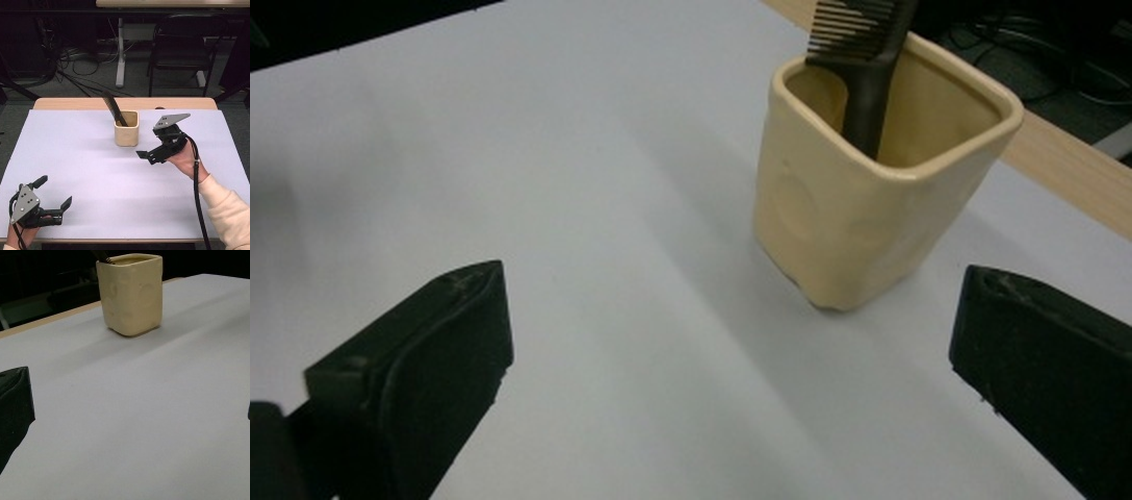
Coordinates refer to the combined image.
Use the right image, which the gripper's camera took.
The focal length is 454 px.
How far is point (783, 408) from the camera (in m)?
0.220
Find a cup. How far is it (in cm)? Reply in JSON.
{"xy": [875, 196], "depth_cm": 16.7}
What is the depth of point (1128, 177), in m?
0.329
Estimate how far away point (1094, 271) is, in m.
0.258
